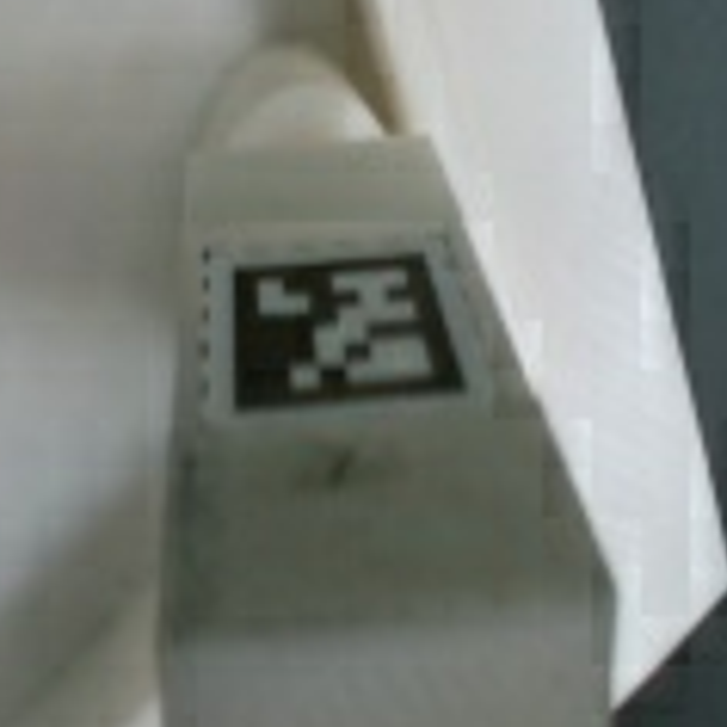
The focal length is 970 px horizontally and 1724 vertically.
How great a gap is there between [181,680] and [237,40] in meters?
0.097

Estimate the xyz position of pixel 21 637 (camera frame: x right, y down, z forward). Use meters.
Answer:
(-0.058, 0.026, 0.161)

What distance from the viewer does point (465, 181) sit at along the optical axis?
0.438 feet

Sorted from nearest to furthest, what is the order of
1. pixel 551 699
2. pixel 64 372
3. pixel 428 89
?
pixel 551 699 → pixel 428 89 → pixel 64 372

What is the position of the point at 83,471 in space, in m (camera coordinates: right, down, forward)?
(-0.046, 0.010, 0.159)

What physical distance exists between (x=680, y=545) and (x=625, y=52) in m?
0.048

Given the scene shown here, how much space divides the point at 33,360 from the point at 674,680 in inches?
4.76

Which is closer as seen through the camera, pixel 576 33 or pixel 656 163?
pixel 576 33

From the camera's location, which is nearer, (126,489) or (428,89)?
(428,89)

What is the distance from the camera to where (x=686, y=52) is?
16.8cm

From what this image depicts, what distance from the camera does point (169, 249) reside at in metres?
0.156

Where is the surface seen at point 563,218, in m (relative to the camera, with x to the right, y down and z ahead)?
(0.028, -0.011, 0.137)

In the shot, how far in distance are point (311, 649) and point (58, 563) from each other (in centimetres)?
10.7

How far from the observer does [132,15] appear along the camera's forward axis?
5.85 inches

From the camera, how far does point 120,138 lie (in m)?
0.151

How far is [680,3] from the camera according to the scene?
0.166 metres

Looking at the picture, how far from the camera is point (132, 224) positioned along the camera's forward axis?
154 mm

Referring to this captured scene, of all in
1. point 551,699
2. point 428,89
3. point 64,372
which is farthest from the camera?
point 64,372

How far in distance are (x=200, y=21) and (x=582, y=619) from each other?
3.96 inches

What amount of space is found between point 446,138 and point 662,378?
0.126ft

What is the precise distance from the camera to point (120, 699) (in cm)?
16.5

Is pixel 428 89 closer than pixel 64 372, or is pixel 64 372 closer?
pixel 428 89

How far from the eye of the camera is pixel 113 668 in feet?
0.540
